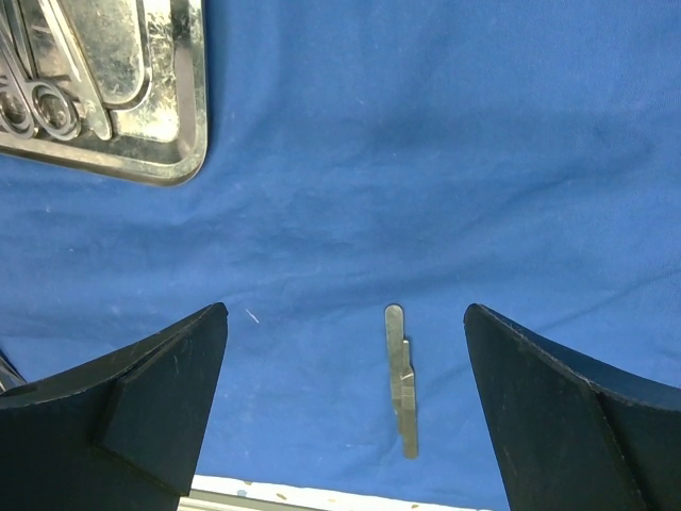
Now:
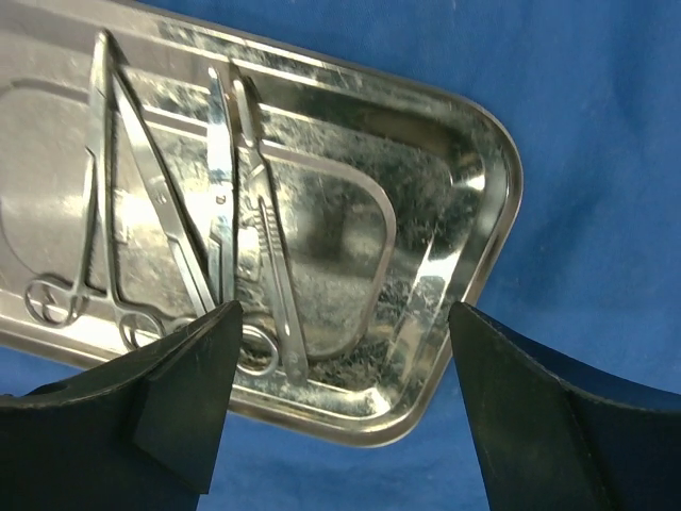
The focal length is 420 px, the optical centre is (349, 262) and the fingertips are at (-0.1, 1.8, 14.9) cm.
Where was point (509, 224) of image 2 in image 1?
out of view
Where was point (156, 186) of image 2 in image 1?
out of view
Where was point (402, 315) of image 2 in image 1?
[172, 45]
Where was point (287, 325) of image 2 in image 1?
[76, 71]
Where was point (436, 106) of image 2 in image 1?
out of view
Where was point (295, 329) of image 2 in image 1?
[84, 75]
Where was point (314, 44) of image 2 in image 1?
out of view
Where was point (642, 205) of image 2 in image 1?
out of view
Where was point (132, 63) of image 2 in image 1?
out of view
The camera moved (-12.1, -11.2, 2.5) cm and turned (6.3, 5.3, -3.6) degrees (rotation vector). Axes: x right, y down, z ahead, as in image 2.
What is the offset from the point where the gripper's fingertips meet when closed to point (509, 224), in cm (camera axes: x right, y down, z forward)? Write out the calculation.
Same point in image 1: out of view, so can't triangulate
Depth by eye ≈ 15.2 cm
Right of the camera = (x - centre x) × depth / focal length = (509 - 349) × 15.2 / 420 = 5.8 cm
Down from the camera = (y - centre y) × depth / focal length = (224 - 262) × 15.2 / 420 = -1.4 cm
From the fingertips = (right, down, depth) - fingertips = (5.8, -1.4, 15.2) - (-0.1, 1.8, 14.9) = (5.9, -3.2, 0.3) cm
If I closed now, would that point be between the fingertips? no
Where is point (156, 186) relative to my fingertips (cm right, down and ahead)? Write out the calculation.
Same point in image 1: out of view, so can't triangulate
Depth by eye ≈ 16.7 cm
Right of the camera = (x - centre x) × depth / focal length = (156 - 349) × 16.7 / 420 = -7.7 cm
Down from the camera = (y - centre y) × depth / focal length = (186 - 262) × 16.7 / 420 = -3.0 cm
From the fingertips = (right, down, depth) - fingertips = (-7.7, -3.0, 16.7) - (-0.1, 1.8, 14.9) = (-7.6, -4.8, 1.8) cm
If I closed now, would that point be between the fingertips? no
